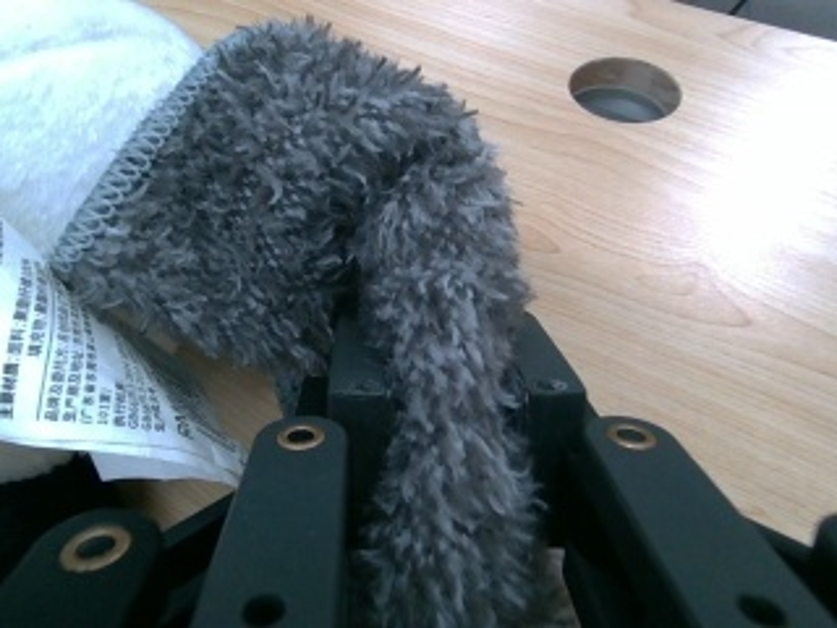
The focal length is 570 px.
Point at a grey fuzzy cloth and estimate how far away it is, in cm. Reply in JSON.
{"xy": [299, 189], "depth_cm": 9.0}
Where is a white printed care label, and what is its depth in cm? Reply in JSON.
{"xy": [61, 385], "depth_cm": 8.5}
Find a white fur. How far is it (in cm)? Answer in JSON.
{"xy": [3, 90], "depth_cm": 10.1}
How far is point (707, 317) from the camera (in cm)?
19.0
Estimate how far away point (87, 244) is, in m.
0.09
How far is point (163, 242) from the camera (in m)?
0.10
